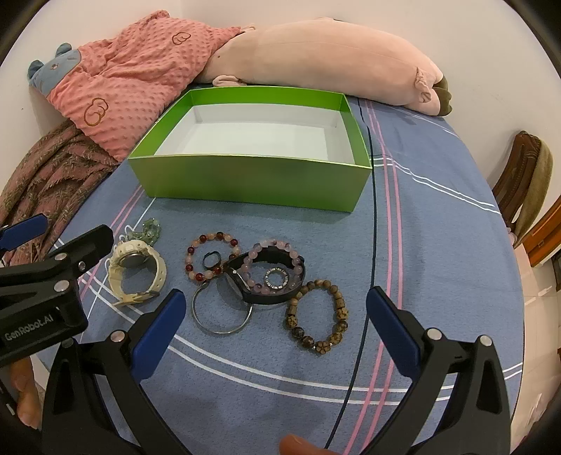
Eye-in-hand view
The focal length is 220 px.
What distance separates the blue striped bedsheet at column 438, row 228 from the camera? (Unit: cm)
24 cm
Where along the depth axis is the green box at column 252, row 185, counting from the camera? (Unit: cm)
23 cm
How much distance separates the camera from the surface at column 250, row 300? (Unit: cm)
18 cm
Is the surface at column 215, row 227 nearer than 30 cm to the camera or not?
Yes
